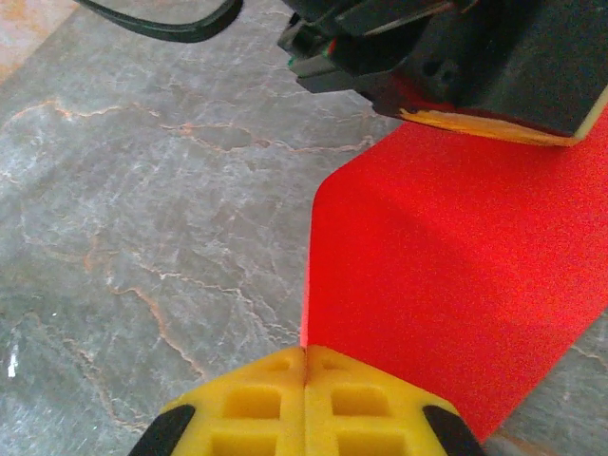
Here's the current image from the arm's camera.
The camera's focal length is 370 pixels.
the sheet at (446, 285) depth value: 12.7 cm.
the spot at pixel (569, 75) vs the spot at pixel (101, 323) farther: The spot at pixel (101, 323).
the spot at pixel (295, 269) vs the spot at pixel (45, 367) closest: The spot at pixel (295, 269).
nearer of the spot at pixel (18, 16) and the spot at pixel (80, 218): The spot at pixel (80, 218).
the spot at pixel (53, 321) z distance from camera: 21.2 cm.
